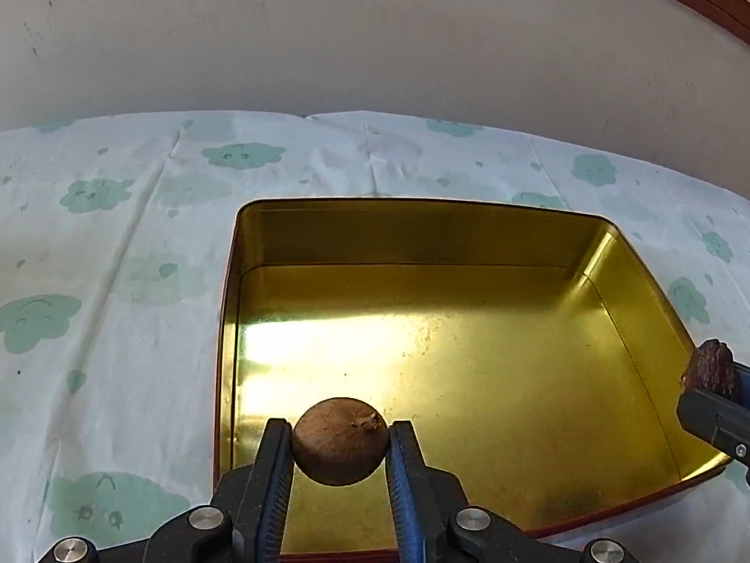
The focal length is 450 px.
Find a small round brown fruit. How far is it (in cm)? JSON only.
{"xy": [338, 440], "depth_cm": 10.8}
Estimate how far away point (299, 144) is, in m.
0.366
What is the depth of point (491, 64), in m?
0.473
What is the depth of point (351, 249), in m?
0.260
